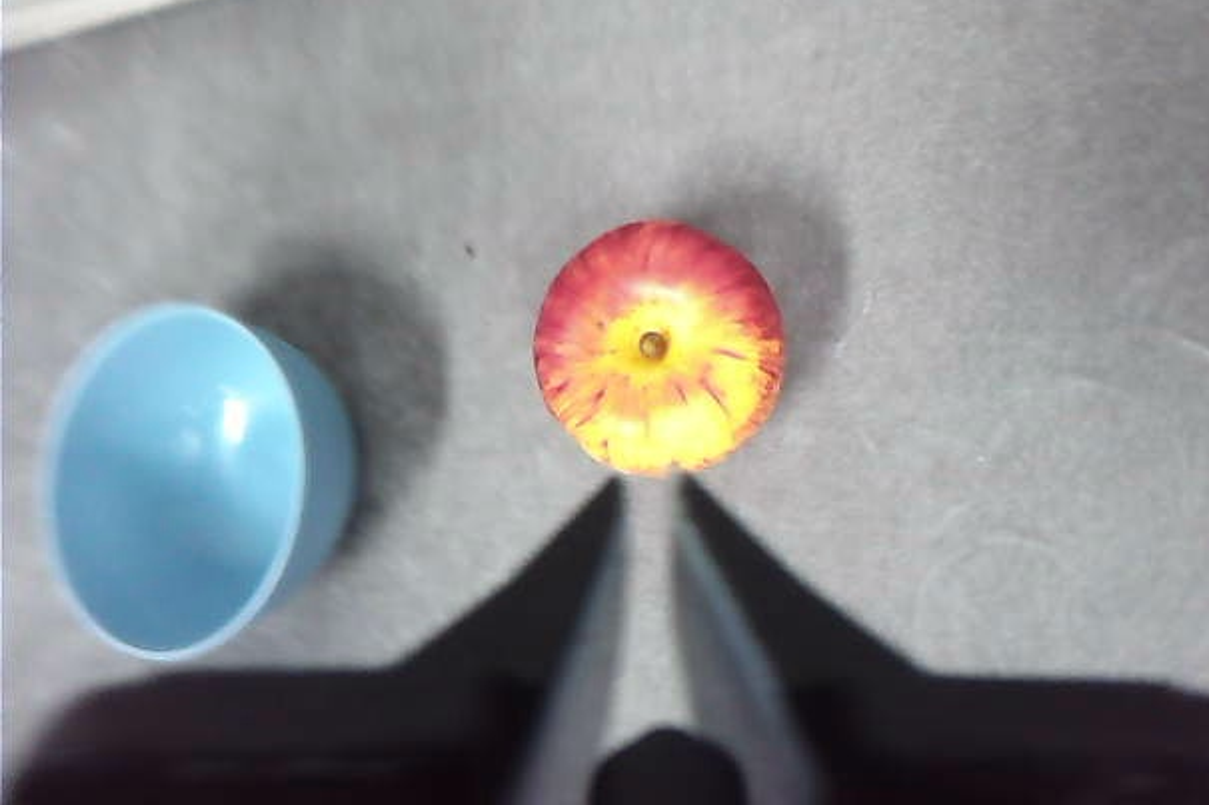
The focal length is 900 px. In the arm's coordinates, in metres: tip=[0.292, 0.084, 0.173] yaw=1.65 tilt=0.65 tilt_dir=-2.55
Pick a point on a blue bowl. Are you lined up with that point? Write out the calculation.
Blue bowl: at (202, 484)
Spot straight below the gripper: (828, 496)
Error right in the picture: about -0.260 m
Error up in the picture: about 0.001 m
Picture right, in the arm's axes = (cos(yaw), sin(yaw)) = (cos(1.65), sin(1.65)) = (-0.079, 0.997)
Picture up, in the arm's axes = (-sin(yaw), cos(yaw)) = (-0.997, -0.079)
Move = error right * picture right + error up * picture up = -0.260 * (-0.079, 0.997) + 0.001 * (-0.997, -0.079) = (0.020, -0.259) m
Target = tip + move = (0.292, 0.084) + (0.020, -0.259) = (0.312, -0.175) m
Length of the move = sqrt(0.020^2 + (-0.259)^2) = 0.260 m
Lined up (within 0.02 m)? 0.260 >= 0.02, so no
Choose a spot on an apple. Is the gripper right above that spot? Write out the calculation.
Apple: at (660, 346)
Spot straight below the gripper: (828, 496)
Error right in the picture: about -0.036 m
Error up in the picture: about 0.040 m
Picture right, in the arm's axes = (cos(yaw), sin(yaw)) = (cos(1.65), sin(1.65)) = (-0.079, 0.997)
Picture up, in the arm's axes = (-sin(yaw), cos(yaw)) = (-0.997, -0.079)
Move = error right * picture right + error up * picture up = -0.036 * (-0.079, 0.997) + 0.040 * (-0.997, -0.079) = (-0.037, -0.039) m
Target = tip + move = (0.292, 0.084) + (-0.037, -0.039) = (0.255, 0.045) m
Length of the move = sqrt((-0.037)^2 + (-0.039)^2) = 0.054 m
Lined up (within 0.02 m)? 0.054 >= 0.02, so no
